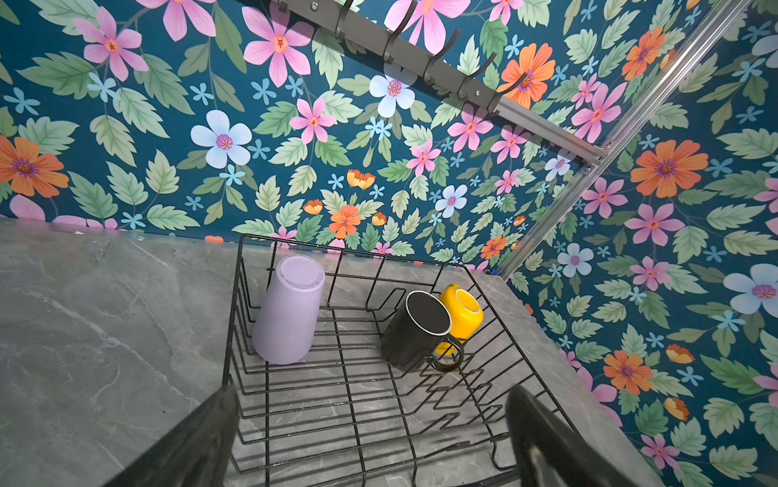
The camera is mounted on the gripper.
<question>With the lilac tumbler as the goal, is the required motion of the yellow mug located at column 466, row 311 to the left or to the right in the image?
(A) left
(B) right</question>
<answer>A</answer>
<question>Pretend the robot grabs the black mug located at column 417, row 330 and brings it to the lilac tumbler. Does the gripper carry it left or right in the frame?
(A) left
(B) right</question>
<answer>A</answer>
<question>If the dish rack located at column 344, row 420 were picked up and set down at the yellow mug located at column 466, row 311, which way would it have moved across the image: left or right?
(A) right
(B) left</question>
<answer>A</answer>
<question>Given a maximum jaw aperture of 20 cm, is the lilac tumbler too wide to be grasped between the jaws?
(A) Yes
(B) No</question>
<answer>B</answer>
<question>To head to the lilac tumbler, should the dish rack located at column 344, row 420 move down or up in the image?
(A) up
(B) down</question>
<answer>A</answer>
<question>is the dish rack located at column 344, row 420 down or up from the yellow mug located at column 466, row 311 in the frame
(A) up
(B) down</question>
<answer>B</answer>
